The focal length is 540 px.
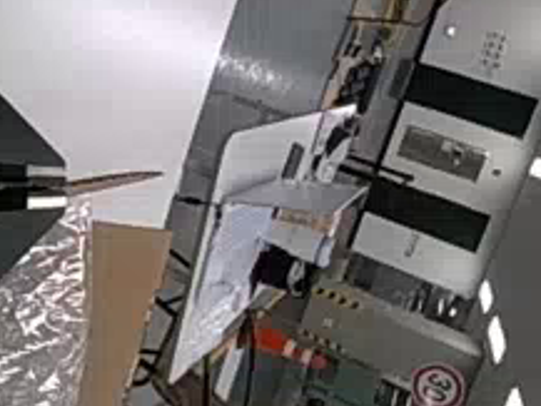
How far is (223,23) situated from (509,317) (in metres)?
7.254

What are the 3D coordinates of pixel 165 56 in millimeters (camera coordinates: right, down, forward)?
(-99, -141, 512)

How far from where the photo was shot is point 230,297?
134.6cm

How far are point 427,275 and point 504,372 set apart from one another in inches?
152.37

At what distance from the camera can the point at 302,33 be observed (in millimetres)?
3401

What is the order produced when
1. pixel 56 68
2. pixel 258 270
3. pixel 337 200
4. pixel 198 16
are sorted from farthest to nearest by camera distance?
pixel 258 270 → pixel 337 200 → pixel 198 16 → pixel 56 68

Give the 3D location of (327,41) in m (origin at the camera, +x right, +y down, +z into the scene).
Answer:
(0.424, -1.197, 3.933)

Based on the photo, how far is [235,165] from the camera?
1107mm

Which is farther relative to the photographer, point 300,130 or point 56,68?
point 300,130

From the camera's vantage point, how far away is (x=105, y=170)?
0.495 meters

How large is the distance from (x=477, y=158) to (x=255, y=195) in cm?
920.7

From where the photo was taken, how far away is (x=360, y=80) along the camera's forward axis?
17.069ft

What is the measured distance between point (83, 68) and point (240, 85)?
2502 millimetres

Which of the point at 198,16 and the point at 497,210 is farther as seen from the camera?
the point at 497,210

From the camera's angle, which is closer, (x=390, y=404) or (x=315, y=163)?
(x=315, y=163)

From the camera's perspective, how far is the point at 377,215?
10241 millimetres

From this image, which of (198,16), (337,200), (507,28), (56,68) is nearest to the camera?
(56,68)

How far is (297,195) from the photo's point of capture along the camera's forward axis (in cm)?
121.5

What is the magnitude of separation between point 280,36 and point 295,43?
0.262m

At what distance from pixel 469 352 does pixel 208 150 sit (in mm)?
6109

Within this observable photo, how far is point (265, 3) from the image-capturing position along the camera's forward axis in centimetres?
276.6

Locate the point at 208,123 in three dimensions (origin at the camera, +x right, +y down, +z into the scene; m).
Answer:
(-0.309, -0.399, 2.692)

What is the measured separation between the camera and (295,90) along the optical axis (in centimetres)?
368.0
